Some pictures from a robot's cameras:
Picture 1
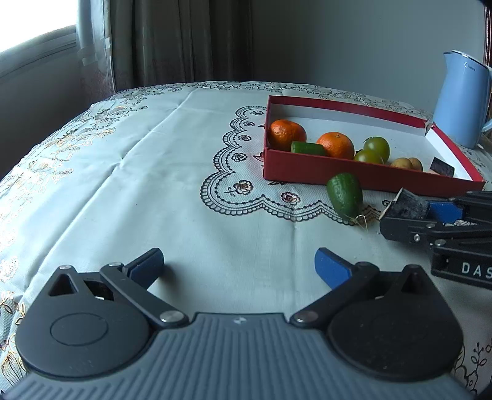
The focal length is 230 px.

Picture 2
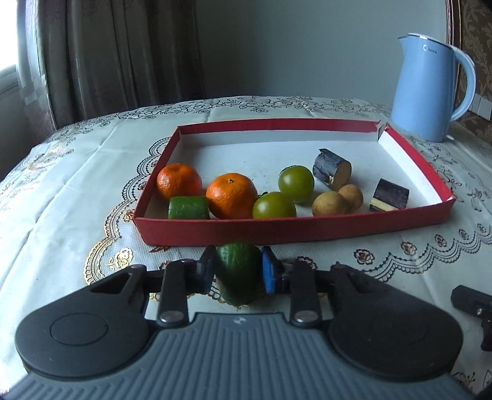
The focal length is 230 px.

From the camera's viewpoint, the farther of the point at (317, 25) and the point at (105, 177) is the point at (317, 25).
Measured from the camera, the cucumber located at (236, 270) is 12.5 centimetres away.
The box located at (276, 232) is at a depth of 16.8 centimetres.
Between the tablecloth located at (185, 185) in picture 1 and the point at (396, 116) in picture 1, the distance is 37.1 centimetres.
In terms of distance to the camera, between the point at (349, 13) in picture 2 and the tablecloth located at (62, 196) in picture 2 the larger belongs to the point at (349, 13) in picture 2.
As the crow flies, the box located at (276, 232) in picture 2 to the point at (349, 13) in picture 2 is 110.4 centimetres.
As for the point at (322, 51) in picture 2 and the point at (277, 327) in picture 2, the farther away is the point at (322, 51) in picture 2.
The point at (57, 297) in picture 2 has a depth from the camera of 13.5 centimetres.
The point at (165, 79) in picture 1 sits 73.3 centimetres from the camera.
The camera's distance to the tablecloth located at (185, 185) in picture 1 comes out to 22.1 centimetres.
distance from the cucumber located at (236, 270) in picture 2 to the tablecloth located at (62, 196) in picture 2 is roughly 27.3 centimetres
